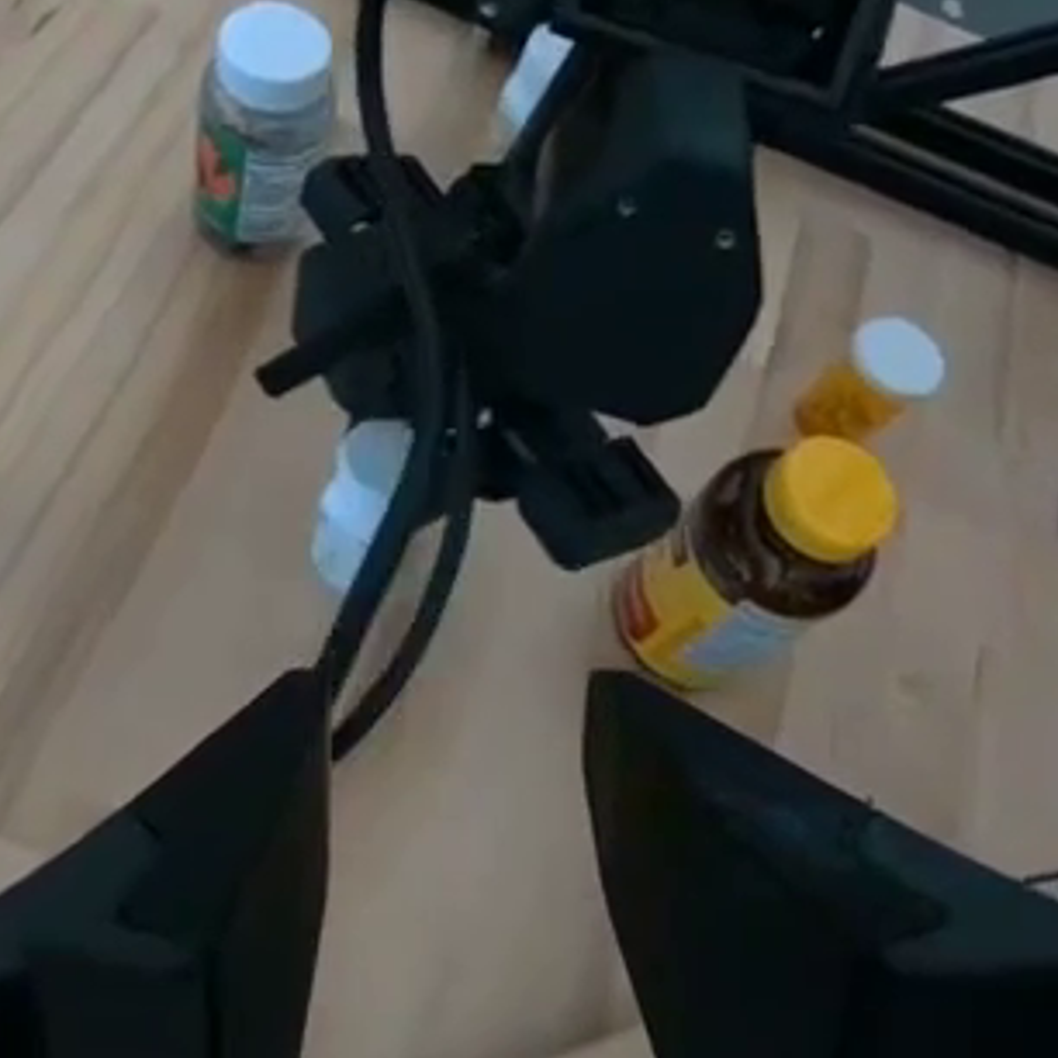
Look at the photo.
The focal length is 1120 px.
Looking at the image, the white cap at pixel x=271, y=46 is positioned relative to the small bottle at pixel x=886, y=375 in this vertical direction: up.
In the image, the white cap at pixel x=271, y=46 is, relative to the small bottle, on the left.
